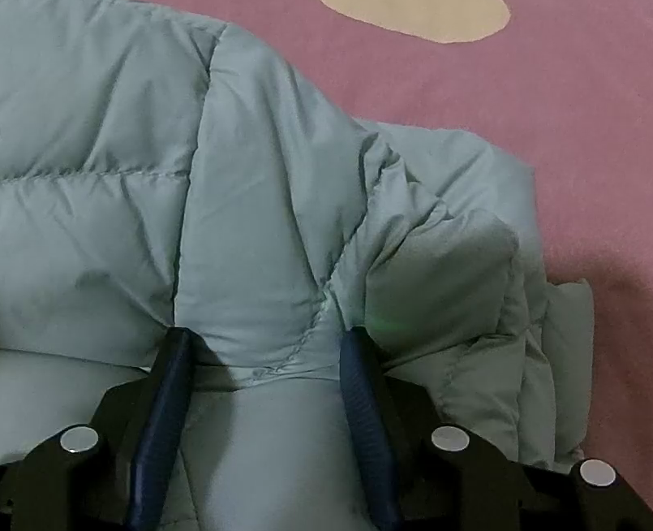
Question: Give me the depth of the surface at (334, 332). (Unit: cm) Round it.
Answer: 11 cm.

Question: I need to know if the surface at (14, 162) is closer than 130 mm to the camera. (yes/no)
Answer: Yes.

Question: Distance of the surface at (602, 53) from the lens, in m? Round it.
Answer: 0.22 m.

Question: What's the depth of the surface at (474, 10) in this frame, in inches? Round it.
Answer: 9 in.

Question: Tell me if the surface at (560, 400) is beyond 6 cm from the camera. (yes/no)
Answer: Yes.

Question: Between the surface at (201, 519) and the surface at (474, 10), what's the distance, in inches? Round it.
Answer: 10 in.

